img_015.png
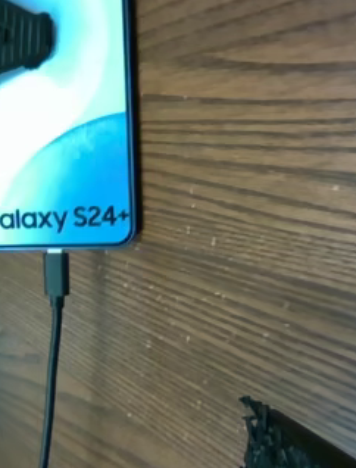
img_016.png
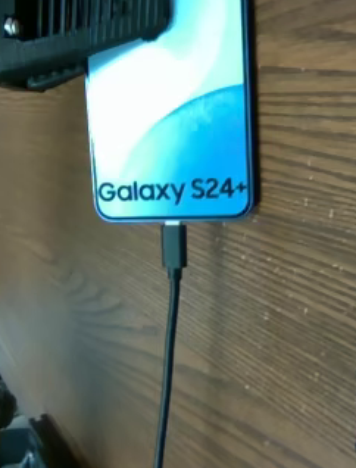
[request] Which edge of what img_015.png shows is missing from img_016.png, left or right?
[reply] Right
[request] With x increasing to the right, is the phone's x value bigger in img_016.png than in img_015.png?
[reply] Yes
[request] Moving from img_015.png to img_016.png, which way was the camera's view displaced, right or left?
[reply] Left
